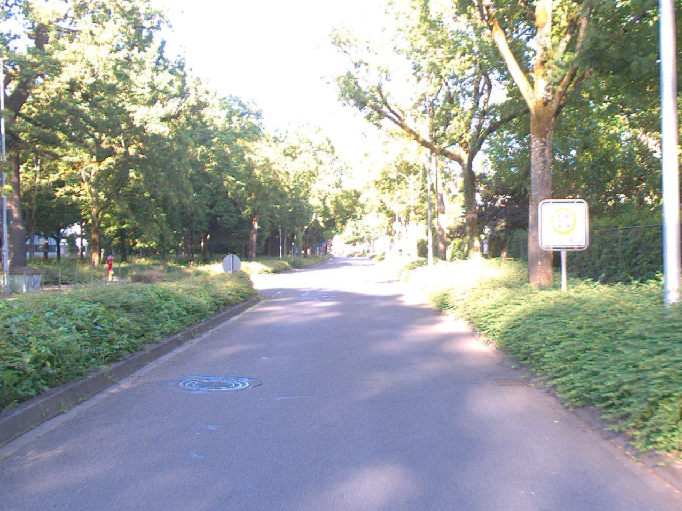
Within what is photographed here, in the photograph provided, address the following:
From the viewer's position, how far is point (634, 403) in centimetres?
646

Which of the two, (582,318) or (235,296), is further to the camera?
(235,296)

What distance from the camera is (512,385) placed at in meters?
10.1

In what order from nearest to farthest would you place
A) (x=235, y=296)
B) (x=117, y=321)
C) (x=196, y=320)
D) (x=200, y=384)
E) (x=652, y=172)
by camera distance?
(x=200, y=384) < (x=117, y=321) < (x=196, y=320) < (x=235, y=296) < (x=652, y=172)

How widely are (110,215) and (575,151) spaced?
30756 mm

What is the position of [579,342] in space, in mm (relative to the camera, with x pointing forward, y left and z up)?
(8615, -2428, -842)

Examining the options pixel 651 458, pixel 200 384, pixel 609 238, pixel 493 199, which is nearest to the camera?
pixel 651 458

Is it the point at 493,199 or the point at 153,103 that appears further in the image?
the point at 493,199

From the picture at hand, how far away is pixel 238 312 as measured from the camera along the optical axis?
20.5 meters

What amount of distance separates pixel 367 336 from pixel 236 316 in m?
5.13

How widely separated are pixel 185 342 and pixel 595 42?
8177 millimetres

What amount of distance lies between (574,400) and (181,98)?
36.7 meters

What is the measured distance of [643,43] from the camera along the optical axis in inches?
536

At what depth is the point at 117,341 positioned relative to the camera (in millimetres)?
10729

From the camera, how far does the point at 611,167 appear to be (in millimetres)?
32339

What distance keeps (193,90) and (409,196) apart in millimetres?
20019

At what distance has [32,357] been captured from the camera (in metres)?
8.20

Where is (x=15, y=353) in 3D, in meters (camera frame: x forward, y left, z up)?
(7.95, 2.87, -0.83)

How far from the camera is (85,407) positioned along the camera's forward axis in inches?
347

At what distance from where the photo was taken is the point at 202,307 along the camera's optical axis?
17006mm

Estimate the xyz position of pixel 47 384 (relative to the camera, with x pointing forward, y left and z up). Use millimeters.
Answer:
(8323, 2719, -1143)

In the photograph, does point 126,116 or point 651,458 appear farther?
point 126,116

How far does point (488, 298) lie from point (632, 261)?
931cm
